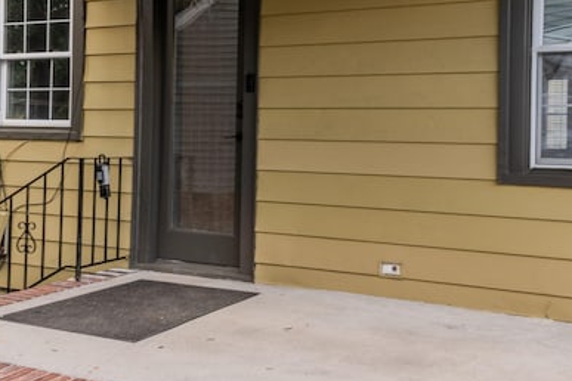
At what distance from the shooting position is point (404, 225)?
12.3ft

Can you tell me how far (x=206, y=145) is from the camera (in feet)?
14.5

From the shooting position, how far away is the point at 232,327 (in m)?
3.19

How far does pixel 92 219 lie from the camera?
4.67 m

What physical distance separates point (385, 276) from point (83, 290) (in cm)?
175

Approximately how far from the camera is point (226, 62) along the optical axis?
4325mm

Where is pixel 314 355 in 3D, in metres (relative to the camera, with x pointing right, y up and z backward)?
(0.12, -0.68, -2.80)

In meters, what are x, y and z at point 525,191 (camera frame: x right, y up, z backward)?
(1.25, 0.00, -3.46)

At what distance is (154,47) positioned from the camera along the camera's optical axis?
4.46 meters

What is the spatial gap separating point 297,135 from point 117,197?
1.42 m

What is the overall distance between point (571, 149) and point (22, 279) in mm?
3891

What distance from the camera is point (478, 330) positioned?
3216 millimetres

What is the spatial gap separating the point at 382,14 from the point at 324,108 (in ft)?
2.09

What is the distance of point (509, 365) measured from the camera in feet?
8.91

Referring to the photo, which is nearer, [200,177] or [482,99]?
[482,99]

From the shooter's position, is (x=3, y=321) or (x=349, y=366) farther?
(x=3, y=321)

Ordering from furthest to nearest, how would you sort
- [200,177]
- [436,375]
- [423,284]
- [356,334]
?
[200,177] > [423,284] > [356,334] > [436,375]

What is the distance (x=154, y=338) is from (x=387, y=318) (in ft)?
3.85

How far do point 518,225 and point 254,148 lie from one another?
1.62 m

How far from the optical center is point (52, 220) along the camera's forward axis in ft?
16.0

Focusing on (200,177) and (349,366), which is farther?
(200,177)

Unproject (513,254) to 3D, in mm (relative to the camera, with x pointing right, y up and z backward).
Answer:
(1196, -337, -3500)

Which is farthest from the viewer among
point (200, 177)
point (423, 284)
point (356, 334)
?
point (200, 177)
